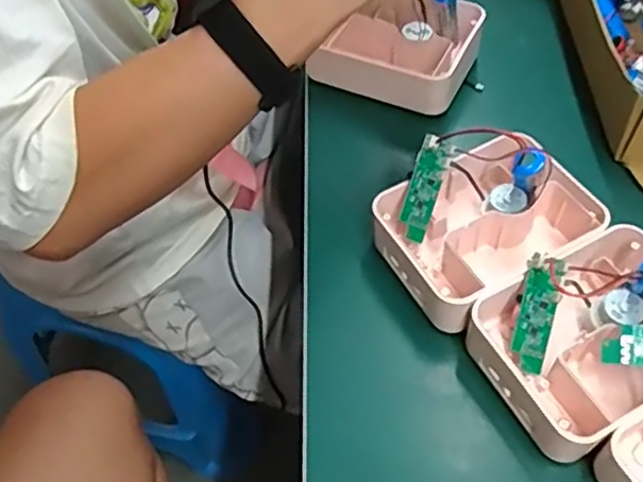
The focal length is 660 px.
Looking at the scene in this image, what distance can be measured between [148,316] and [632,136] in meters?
0.46

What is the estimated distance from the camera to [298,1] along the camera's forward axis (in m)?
0.38

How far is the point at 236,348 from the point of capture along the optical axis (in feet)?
2.10

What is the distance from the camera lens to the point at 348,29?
0.55m

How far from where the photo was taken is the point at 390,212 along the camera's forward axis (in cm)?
44.1

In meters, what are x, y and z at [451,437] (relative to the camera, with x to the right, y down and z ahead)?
(0.081, 0.123, 0.415)

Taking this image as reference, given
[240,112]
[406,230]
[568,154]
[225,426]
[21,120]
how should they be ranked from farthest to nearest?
[225,426]
[568,154]
[406,230]
[240,112]
[21,120]

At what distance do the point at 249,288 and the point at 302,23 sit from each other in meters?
0.31

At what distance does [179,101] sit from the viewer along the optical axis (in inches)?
14.87

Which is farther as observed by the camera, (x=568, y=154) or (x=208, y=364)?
(x=208, y=364)

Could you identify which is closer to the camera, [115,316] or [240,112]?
[240,112]

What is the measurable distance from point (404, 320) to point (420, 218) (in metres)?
0.07

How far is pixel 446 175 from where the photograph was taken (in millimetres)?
455

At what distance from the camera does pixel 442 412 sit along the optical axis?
41.9cm

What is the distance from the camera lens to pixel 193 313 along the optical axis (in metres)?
0.65

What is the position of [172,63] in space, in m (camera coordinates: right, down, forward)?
(-0.084, -0.100, 0.374)

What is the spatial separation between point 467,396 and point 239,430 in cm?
61.5

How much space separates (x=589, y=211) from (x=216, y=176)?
40.2 centimetres

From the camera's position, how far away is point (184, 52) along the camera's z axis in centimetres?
37.5

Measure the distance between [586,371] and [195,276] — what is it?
1.213 feet

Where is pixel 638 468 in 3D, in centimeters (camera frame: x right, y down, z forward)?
(17.5, 12.6, 36.6)

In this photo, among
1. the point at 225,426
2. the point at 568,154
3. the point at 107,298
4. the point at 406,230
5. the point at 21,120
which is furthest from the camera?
the point at 225,426
